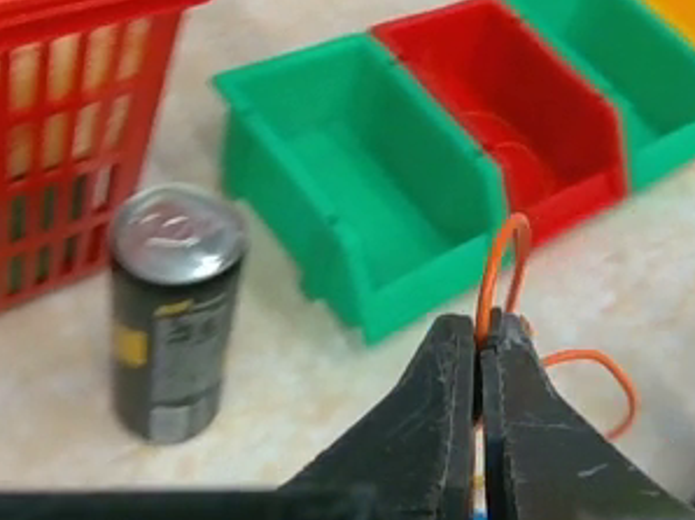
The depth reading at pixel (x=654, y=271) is 0.640 meters.
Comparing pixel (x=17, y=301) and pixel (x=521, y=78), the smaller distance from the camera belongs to pixel (x=17, y=301).
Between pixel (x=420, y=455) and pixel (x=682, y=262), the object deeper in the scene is pixel (x=682, y=262).
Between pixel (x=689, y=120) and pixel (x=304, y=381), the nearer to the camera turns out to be pixel (x=304, y=381).
